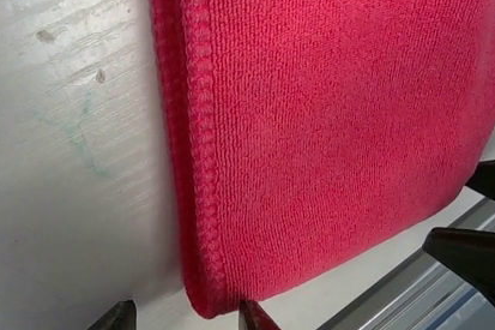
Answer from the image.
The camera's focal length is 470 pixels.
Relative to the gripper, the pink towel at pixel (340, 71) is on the right.
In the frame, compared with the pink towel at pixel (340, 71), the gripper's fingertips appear lower.
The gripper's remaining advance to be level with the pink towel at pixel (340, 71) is 1.7 in.
